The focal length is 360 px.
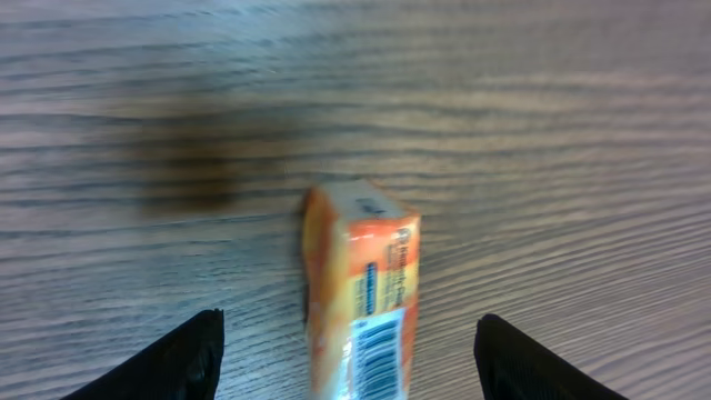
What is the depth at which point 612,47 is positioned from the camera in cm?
16.4

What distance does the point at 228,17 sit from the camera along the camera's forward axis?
0.114 m

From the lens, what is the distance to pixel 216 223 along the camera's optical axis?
12.8 cm

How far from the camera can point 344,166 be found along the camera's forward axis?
0.138 m

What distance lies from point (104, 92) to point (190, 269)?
0.209 ft

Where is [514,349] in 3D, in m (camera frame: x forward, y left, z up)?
(0.073, -0.033, -0.031)

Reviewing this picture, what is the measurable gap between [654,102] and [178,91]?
0.219 meters

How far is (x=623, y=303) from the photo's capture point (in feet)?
0.693

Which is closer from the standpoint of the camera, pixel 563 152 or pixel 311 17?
pixel 311 17

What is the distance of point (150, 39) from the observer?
10.9cm

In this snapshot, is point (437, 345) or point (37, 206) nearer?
point (37, 206)

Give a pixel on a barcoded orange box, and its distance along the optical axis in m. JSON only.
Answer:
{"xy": [372, 277], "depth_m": 0.090}

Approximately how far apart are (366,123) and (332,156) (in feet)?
0.058

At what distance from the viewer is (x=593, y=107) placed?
16.9 cm

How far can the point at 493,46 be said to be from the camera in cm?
14.5

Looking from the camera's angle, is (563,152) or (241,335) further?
(563,152)

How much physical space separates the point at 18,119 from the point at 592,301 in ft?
0.873

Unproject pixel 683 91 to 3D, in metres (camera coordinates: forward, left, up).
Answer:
(0.185, -0.172, 0.055)
